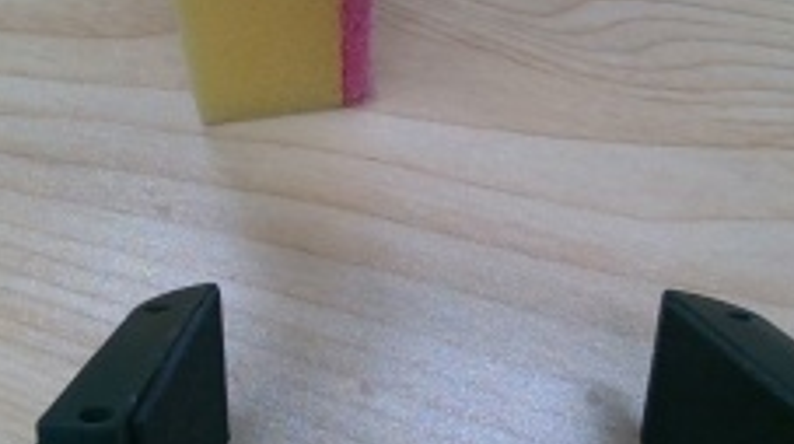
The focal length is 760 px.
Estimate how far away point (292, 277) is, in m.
0.121
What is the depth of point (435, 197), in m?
0.129
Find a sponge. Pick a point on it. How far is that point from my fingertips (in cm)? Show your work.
Where the fingertips would meet: pixel (436, 362), depth: about 11.2 cm
Sponge: pixel (271, 8), depth: about 11.6 cm
Ahead = object depth - fingertip depth = 11.6 - 11.2 = 0.4 cm
Right of the fingertips: about -2.5 cm
Down from the fingertips: about -5.4 cm
Straight-line distance = sqrt(ahead^2 + right^2 + down^2) = sqrt(0.4^2 + (-2.5)^2 + (-5.4)^2) = 6.0 cm
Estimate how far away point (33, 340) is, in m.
0.116
